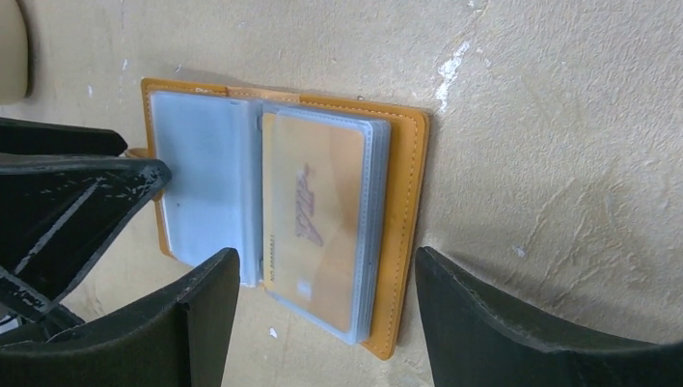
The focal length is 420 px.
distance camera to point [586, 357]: 0.050m
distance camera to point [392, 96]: 0.155m
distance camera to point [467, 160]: 0.144m
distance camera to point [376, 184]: 0.155m
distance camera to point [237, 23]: 0.192m
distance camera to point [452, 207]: 0.151m
